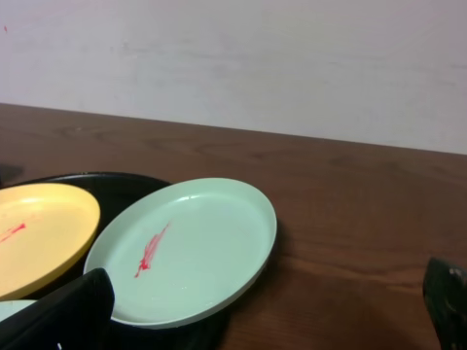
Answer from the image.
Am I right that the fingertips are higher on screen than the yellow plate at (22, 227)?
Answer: no
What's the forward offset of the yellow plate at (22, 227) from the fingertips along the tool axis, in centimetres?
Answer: 22.7
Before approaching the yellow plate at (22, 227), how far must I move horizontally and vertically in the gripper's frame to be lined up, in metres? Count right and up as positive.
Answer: (-0.272, -0.134)
